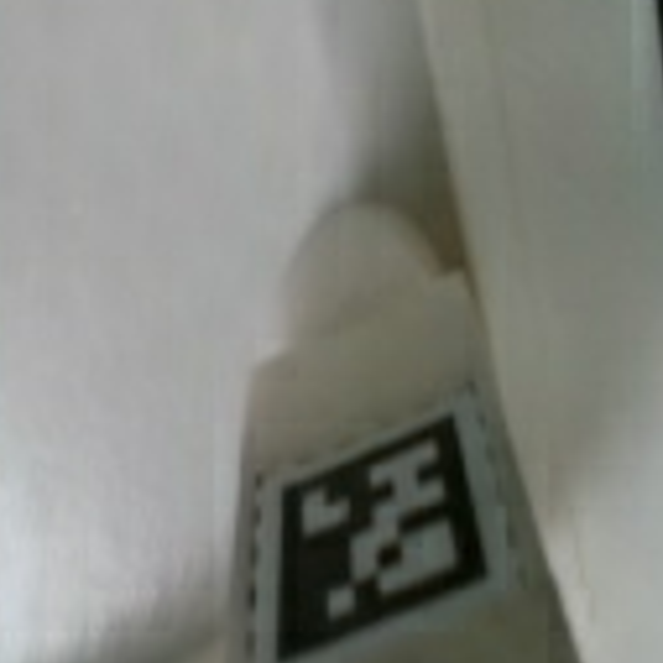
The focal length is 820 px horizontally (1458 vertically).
| real distance point [597, 80] to the leg at [394, 545] | 5 cm. |
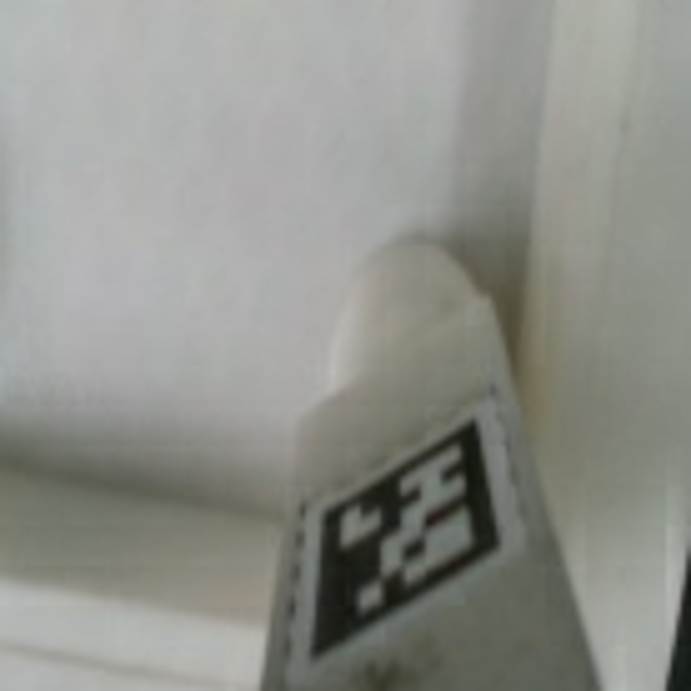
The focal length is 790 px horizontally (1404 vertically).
| real distance the panel at [127, 197] to the leg at [428, 598] | 9 cm. |
